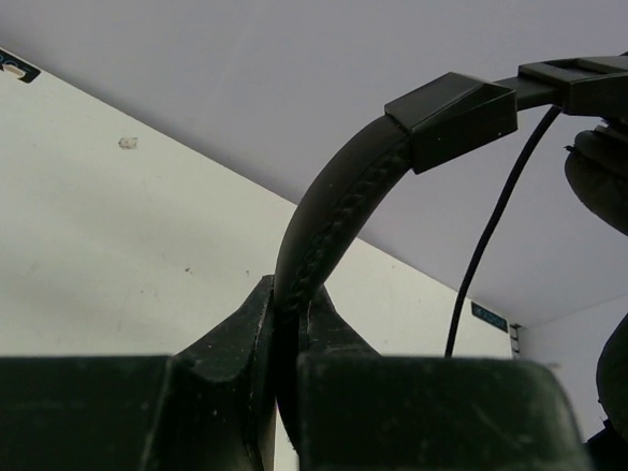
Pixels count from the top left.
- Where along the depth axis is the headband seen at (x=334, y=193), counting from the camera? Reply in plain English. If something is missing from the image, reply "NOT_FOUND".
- 10.5 cm or so.
